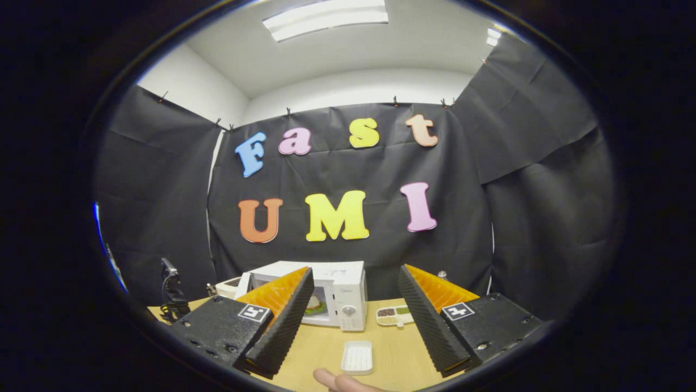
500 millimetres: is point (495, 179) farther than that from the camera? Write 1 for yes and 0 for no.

1

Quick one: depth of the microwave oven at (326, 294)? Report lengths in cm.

49.5

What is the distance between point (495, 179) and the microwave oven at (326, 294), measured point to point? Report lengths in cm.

106.0

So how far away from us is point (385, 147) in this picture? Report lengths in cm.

103.8

